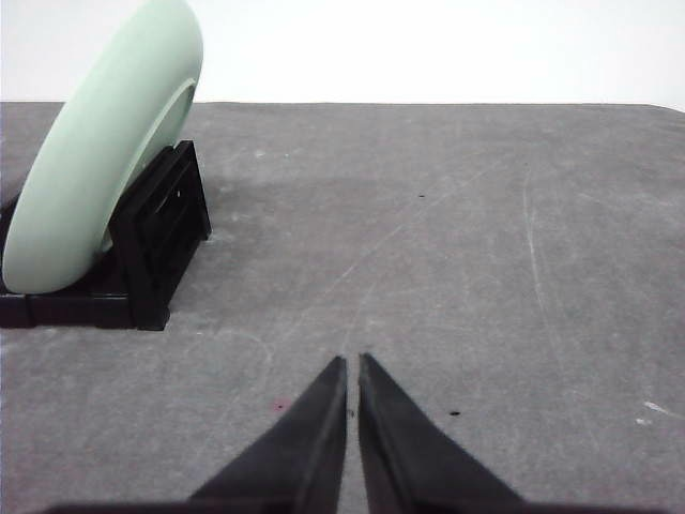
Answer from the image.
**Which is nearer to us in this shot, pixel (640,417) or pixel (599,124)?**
Pixel (640,417)

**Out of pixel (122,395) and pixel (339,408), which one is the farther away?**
Pixel (122,395)

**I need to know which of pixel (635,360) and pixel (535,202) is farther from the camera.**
Pixel (535,202)

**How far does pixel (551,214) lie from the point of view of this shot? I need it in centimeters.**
About 41.8 cm

